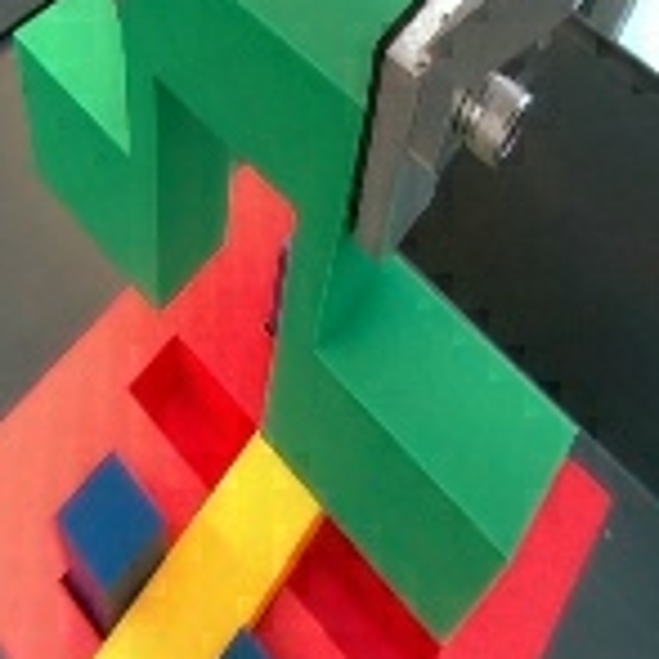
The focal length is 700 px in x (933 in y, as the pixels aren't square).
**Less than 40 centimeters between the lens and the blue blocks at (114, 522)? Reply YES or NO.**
YES

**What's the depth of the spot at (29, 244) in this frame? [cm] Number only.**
41.8

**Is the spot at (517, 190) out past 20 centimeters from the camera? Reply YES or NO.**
YES

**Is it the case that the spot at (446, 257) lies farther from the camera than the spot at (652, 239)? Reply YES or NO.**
YES

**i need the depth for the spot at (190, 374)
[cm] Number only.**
36.6

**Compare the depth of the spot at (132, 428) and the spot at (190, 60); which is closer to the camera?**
spot at (190, 60)

